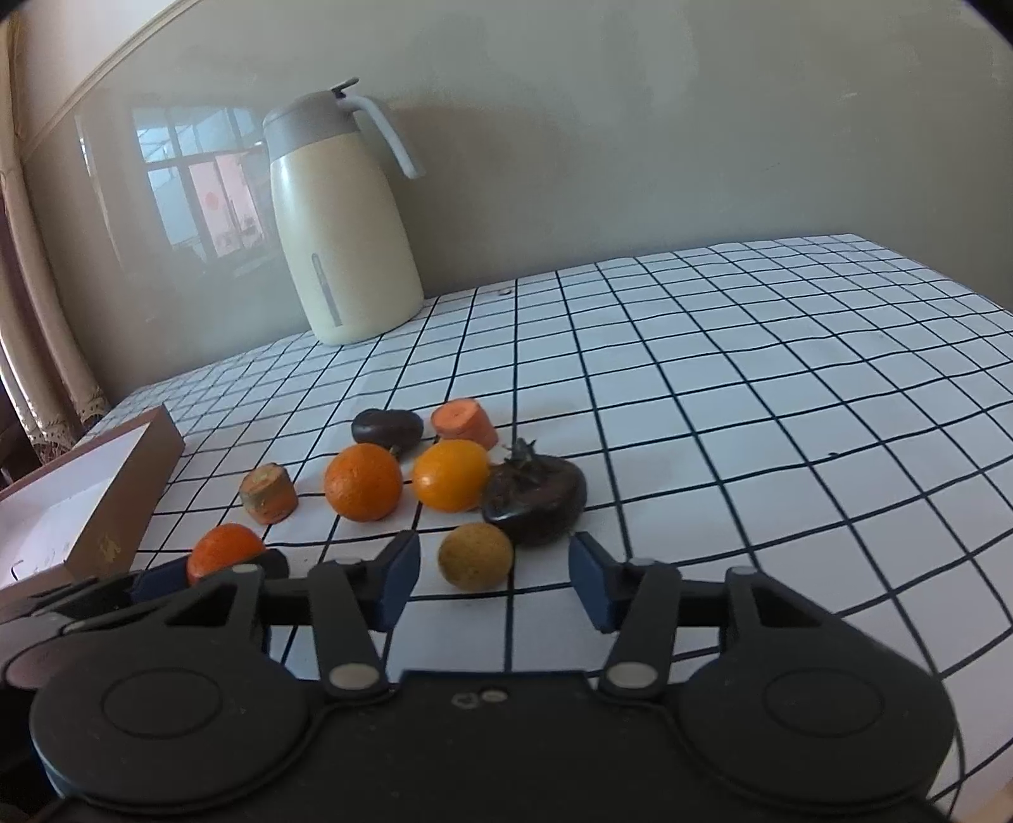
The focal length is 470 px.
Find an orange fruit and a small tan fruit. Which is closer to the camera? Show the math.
Orange fruit: at (364, 487), depth: about 21.1 cm
Small tan fruit: at (476, 552), depth: about 16.6 cm
Compare the depths: 16.6 < 21.1
Closer: small tan fruit
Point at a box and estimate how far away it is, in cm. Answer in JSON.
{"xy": [93, 484], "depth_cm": 34.2}
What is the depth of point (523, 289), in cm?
48.4
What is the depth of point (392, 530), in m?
0.216
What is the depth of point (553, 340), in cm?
35.6
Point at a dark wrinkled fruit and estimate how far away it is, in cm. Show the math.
Position in the image: (536, 496)
Opposite edges: (490, 477), (576, 519)
Size in the image = sqrt((576 - 490)^2 + (519 - 477)^2) = 96 px
Actual size: about 4.0 cm
Depth = focal length * actual size / size in the image = 470 * 4.0 / 96 = 19.6 cm
